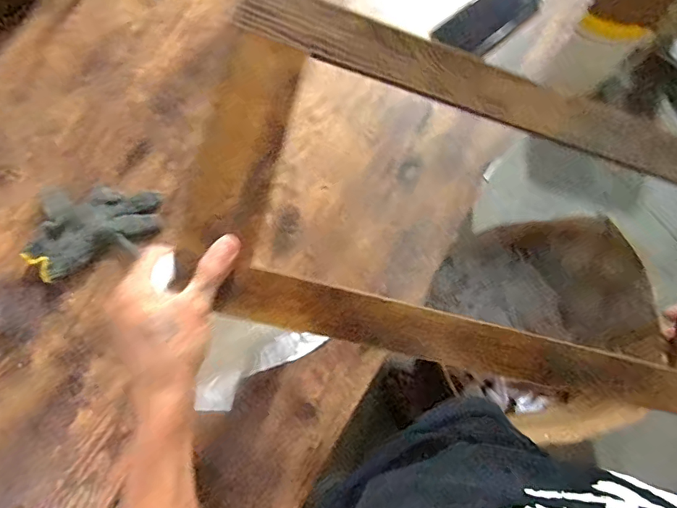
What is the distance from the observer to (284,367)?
25.17 inches

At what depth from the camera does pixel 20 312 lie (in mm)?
684

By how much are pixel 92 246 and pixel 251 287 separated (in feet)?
1.30

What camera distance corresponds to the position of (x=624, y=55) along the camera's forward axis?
1484mm

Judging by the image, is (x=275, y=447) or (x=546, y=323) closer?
(x=275, y=447)

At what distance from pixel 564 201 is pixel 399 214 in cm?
119.2

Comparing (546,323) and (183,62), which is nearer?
(183,62)

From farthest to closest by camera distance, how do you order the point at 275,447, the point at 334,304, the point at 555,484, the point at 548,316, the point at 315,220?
the point at 548,316 > the point at 315,220 > the point at 275,447 > the point at 334,304 > the point at 555,484

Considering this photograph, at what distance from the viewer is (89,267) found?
0.69m

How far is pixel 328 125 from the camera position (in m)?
0.72

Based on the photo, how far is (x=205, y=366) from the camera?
633 mm

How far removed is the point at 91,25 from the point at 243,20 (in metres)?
0.53

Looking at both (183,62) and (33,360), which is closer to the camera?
(33,360)

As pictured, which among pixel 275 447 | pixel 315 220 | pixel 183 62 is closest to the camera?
pixel 275 447

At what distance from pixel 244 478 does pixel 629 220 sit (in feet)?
4.91

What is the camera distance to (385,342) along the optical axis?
1.405 ft

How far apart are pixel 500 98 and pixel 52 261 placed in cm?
61.8

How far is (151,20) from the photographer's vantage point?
30.20 inches

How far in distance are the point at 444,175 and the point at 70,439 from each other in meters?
0.61

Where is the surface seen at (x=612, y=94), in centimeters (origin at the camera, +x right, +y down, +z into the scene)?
(101.8, -59.0, 172.2)

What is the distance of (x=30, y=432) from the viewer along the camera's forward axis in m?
0.66

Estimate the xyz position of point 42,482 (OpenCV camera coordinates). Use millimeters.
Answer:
(-377, 293, 638)

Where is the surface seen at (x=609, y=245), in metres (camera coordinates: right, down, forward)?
(0.889, -0.030, 1.528)
